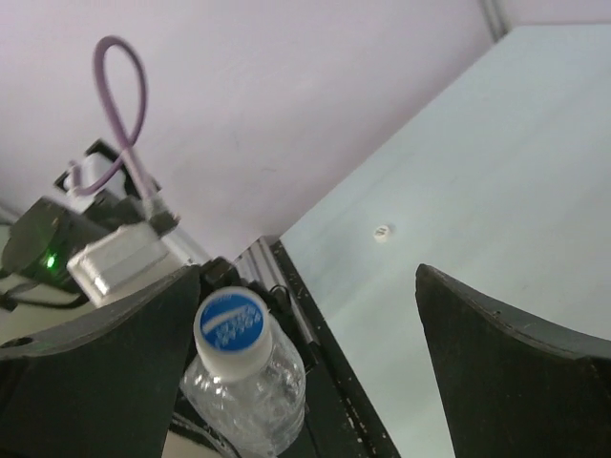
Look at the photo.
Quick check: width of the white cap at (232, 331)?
roughly 3.2cm
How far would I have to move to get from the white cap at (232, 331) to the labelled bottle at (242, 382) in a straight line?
roughly 3.4cm
